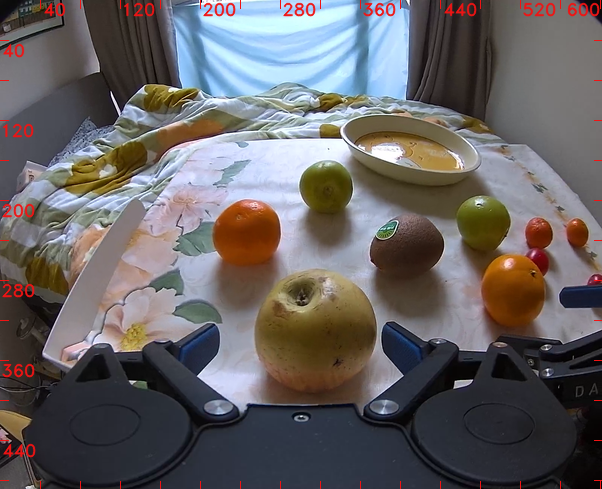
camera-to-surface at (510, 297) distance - 15 centimeters
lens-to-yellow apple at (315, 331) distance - 13 centimeters
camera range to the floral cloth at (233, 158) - 37 centimeters
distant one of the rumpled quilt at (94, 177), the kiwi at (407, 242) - the rumpled quilt
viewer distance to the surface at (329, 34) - 111 centimeters
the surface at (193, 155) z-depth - 38 centimeters
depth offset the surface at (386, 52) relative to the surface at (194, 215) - 88 centimeters
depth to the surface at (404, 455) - 4 centimeters
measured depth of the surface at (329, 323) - 13 centimeters
